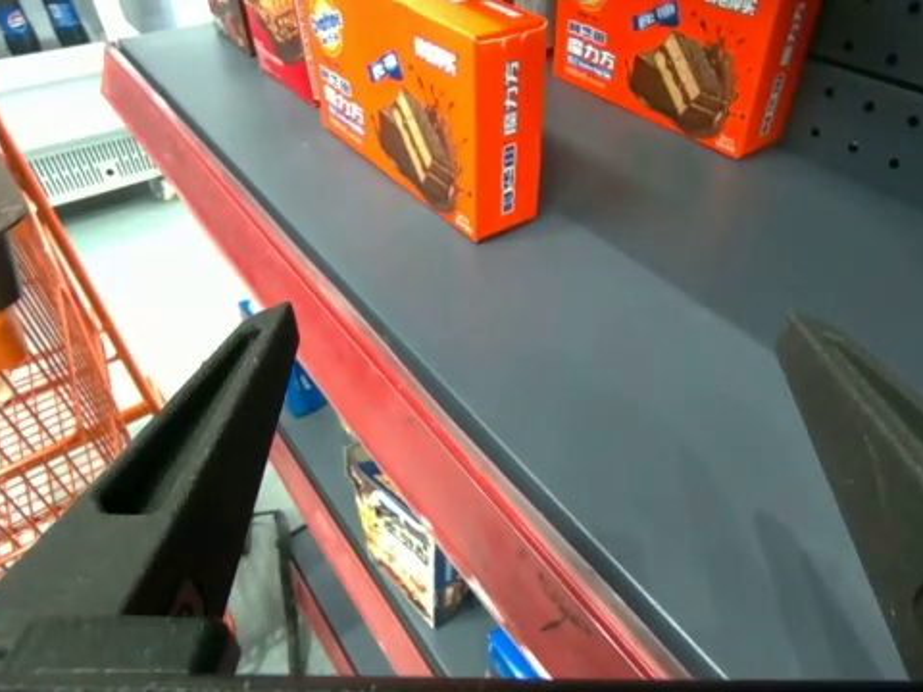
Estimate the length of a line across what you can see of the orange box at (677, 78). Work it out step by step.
Actual size ≈ 18.1 cm
Endpoints: (560, 78), (798, 78)
Apparent size = 798 − 560 = 238 px
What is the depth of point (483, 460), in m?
0.258
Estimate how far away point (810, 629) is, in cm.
19.9
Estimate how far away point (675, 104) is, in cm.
43.9
